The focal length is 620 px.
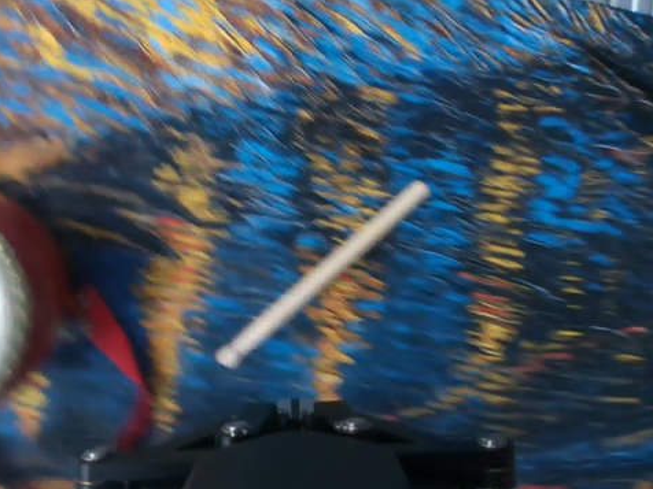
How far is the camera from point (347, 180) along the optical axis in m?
0.50

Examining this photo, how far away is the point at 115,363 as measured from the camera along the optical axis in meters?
0.49

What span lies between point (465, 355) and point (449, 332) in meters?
0.02

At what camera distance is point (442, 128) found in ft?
1.68

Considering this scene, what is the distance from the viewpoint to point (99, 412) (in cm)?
48.9

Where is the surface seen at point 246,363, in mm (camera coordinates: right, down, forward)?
(-65, 97, 501)

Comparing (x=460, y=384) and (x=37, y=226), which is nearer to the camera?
(x=37, y=226)

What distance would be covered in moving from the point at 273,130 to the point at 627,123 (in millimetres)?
297

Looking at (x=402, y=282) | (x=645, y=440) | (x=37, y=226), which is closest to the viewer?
(x=37, y=226)

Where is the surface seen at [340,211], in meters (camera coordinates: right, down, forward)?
(0.012, -0.027, 0.504)

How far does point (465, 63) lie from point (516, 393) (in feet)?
0.92

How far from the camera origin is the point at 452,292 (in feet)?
1.70

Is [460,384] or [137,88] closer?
[137,88]

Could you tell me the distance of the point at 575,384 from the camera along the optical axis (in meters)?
0.54

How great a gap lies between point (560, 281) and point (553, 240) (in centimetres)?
3.5

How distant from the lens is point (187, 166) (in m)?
0.49

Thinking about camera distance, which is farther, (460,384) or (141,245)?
(460,384)

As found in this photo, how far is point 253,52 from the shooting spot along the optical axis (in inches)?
19.27

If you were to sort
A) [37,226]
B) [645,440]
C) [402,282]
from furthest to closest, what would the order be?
1. [645,440]
2. [402,282]
3. [37,226]

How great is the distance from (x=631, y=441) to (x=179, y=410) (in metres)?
0.39

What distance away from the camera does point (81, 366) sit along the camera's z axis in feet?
1.59

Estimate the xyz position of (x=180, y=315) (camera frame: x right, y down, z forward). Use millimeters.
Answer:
(-117, 57, 493)

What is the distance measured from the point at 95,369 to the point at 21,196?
0.15 metres
